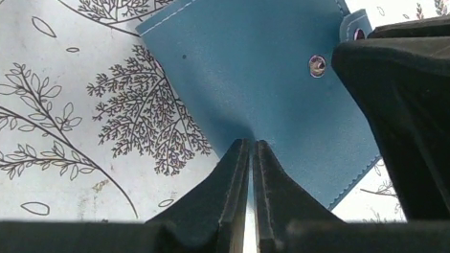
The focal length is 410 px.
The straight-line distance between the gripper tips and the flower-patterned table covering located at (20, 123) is 7.7 centimeters.
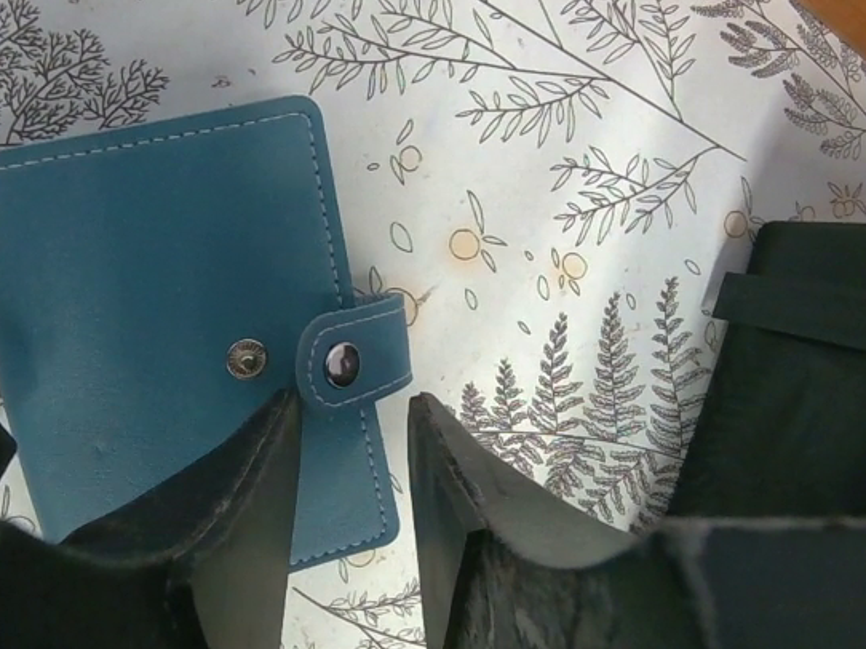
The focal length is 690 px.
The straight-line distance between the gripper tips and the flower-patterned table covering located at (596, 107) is 10.6 centimeters.
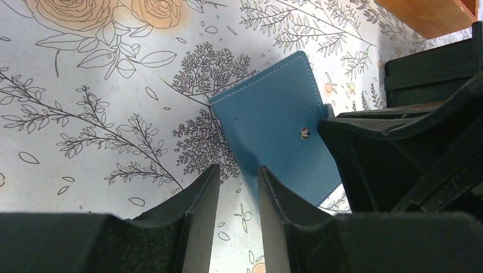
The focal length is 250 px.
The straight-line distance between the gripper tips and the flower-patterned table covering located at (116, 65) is 8.8 centimeters.
